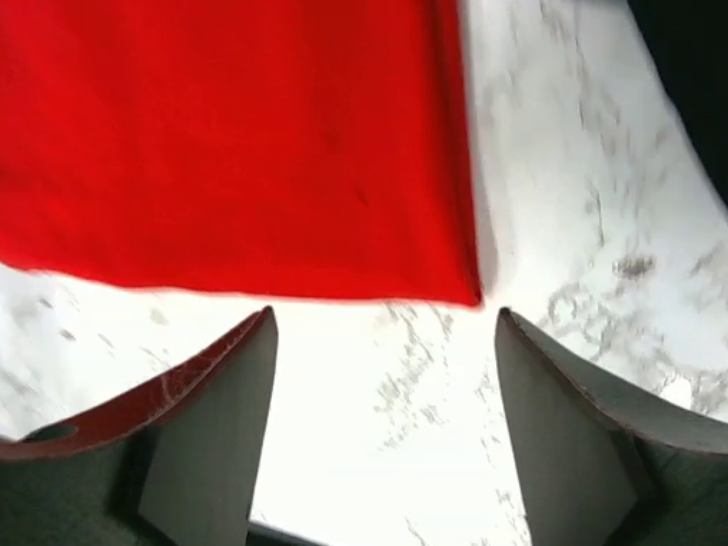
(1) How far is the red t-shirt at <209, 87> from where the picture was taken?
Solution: 21.3 centimeters
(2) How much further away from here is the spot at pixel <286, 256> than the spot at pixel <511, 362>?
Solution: 10.4 centimeters
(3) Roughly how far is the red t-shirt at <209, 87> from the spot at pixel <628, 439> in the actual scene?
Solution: 19.4 centimeters
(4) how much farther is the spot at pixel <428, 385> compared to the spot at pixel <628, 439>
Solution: 18.7 centimeters
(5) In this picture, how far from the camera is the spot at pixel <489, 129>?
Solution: 18.2 centimeters
